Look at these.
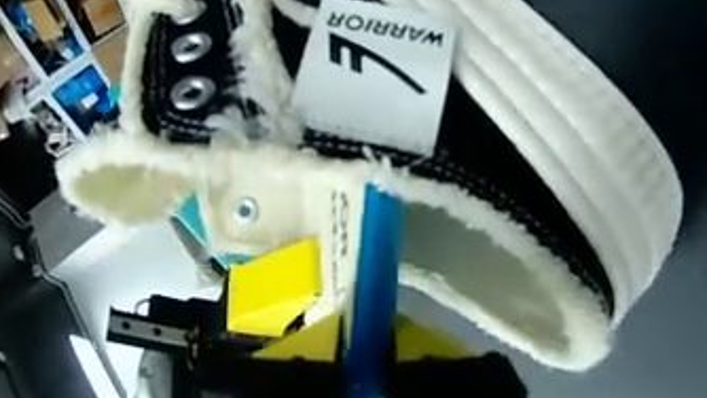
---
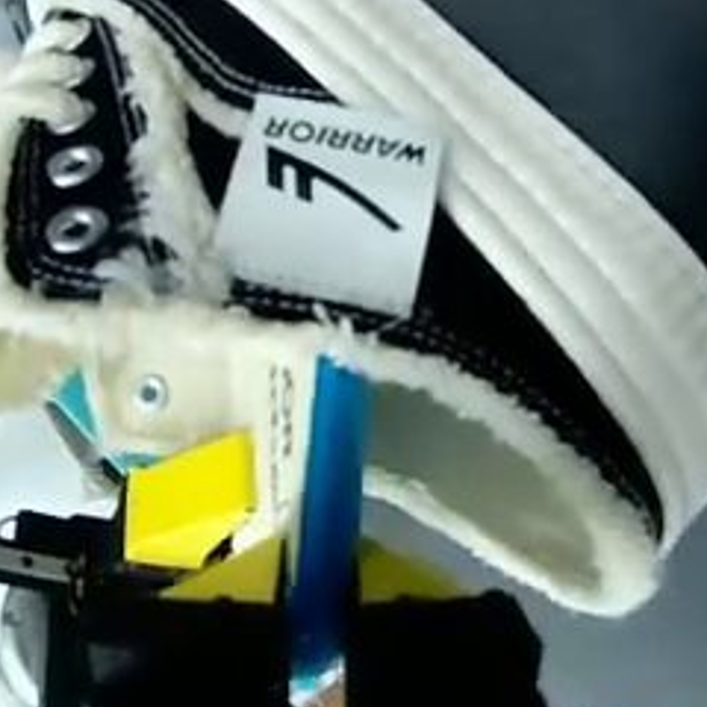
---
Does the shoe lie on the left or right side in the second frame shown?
right

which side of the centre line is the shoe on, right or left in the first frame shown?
right

